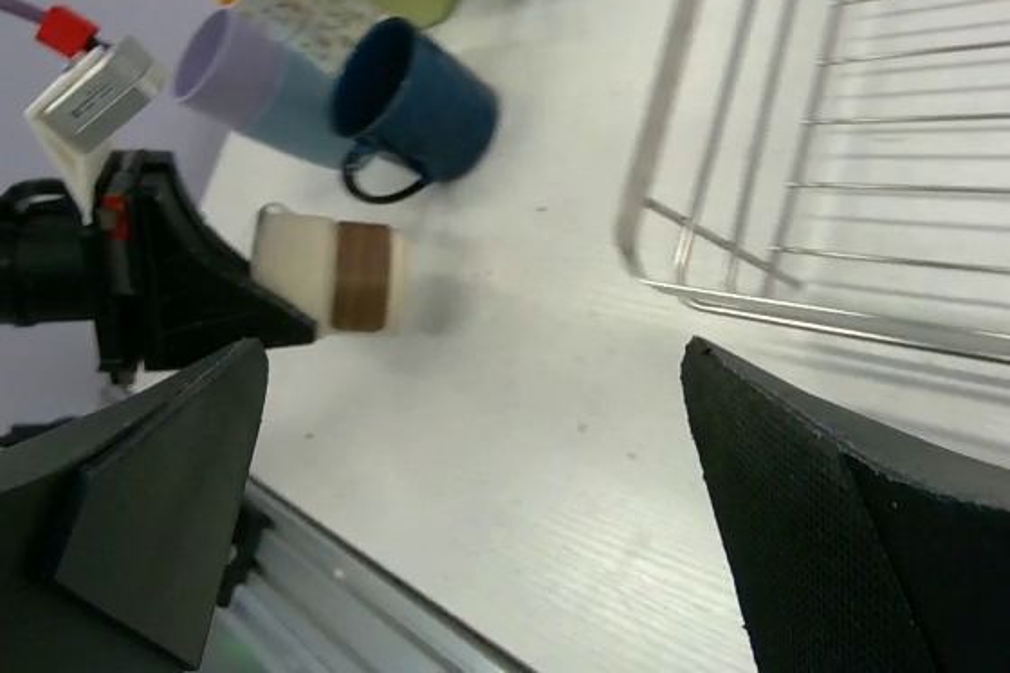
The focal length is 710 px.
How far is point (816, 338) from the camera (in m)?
0.300
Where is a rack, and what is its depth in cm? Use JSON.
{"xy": [835, 150], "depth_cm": 32.1}
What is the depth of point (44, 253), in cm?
31.7
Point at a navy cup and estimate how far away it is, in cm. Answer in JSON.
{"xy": [412, 105], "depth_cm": 43.7}
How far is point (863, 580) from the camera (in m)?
0.080
